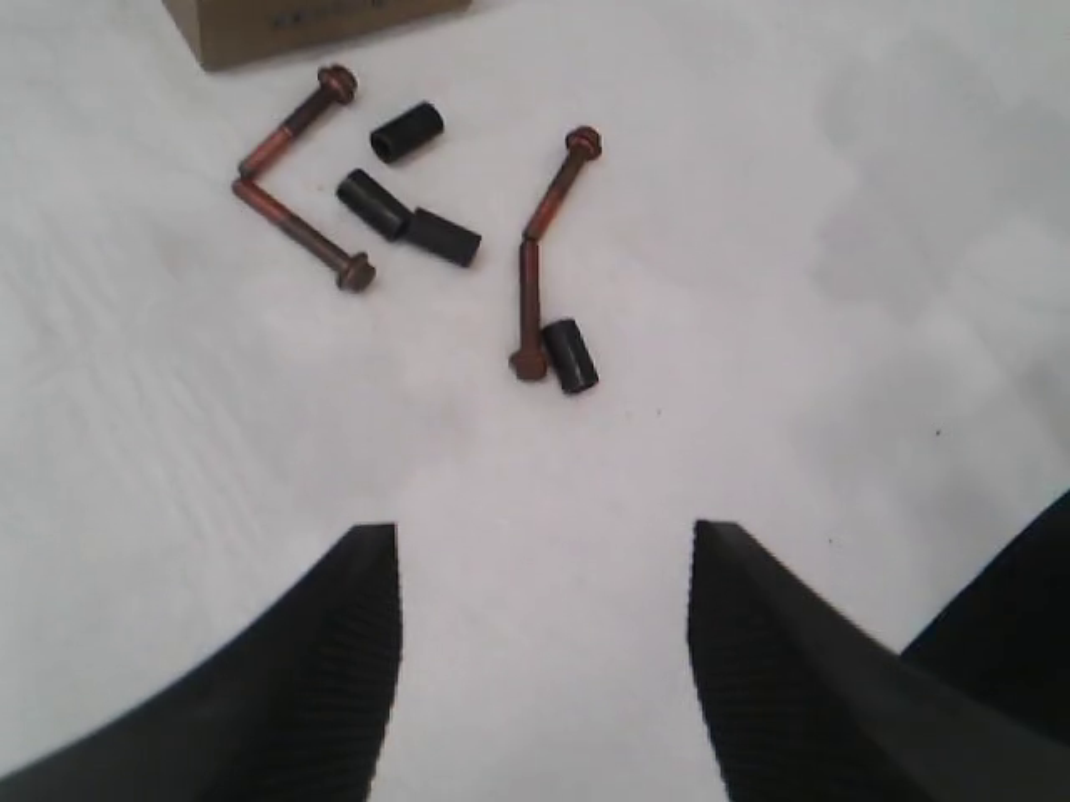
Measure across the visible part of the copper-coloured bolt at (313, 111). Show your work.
Real size ≈ 6.7 cm
Opposite edges: (261, 173), (347, 71)
Size in pixels = √((347 − 261)² + (173 − 71)²) = 133 px
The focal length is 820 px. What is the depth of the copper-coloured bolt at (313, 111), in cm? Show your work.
Depth = focal length × real size ÷ size in pixels = 820 × 6.7 ÷ 133 = 41.3 cm
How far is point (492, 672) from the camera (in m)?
0.35
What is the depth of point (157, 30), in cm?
39.9
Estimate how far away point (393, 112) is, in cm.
42.7
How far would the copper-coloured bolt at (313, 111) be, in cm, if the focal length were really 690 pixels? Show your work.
Depth = focal length × real size ÷ size in pixels = 690 × 6.7 ÷ 133 = 34.8 cm
